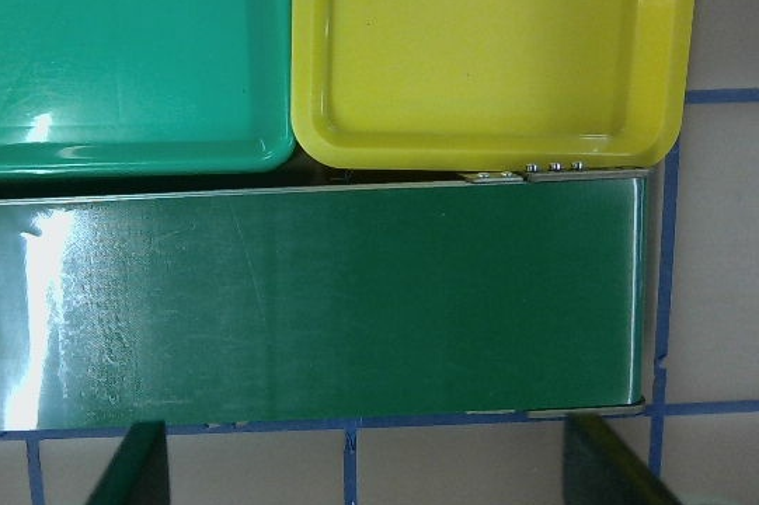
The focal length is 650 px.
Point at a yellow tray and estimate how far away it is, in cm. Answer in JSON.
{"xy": [493, 7], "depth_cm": 45.4}
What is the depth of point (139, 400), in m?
0.422
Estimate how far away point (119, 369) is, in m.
0.419
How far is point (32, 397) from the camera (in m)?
0.422
